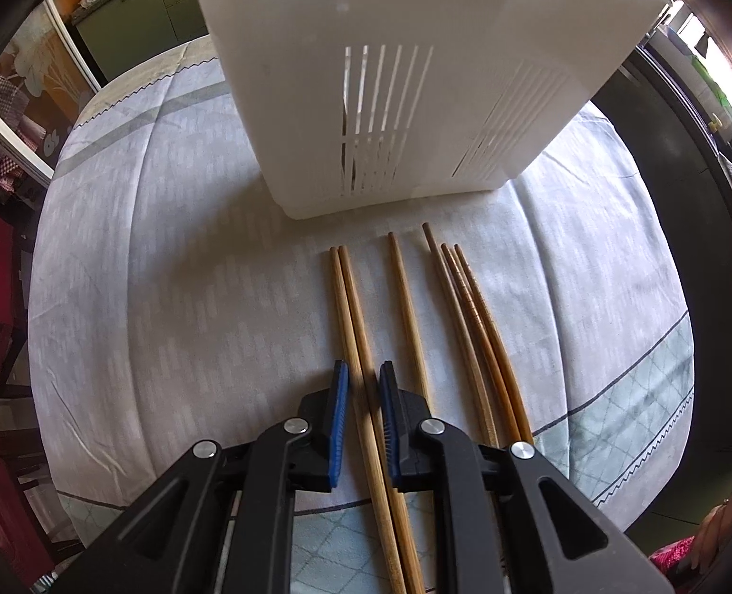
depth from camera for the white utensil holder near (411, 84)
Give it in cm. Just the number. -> 6.7
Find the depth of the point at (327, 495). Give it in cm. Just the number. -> 11.5
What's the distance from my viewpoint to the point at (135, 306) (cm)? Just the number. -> 12.5
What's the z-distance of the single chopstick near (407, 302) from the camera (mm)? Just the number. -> 135
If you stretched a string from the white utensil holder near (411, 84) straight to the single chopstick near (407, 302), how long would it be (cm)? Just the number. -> 9.4
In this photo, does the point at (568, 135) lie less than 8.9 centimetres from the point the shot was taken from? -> No.
